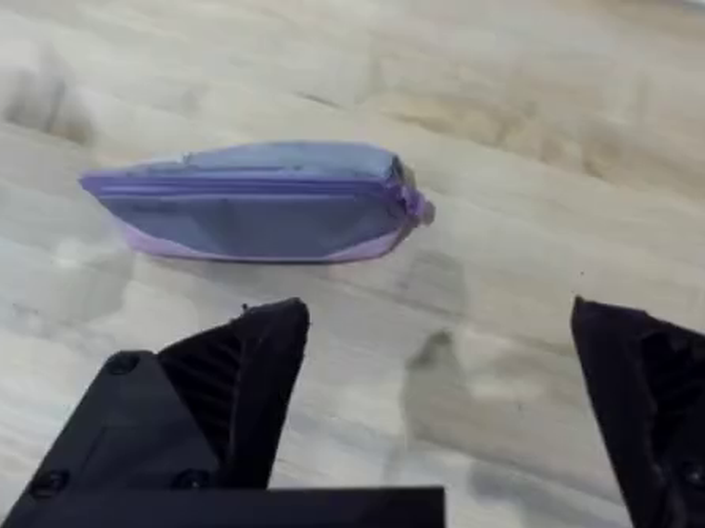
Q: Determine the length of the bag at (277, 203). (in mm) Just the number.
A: 223
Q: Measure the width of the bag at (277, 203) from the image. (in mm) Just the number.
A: 83
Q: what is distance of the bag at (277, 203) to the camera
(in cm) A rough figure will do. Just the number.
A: 38
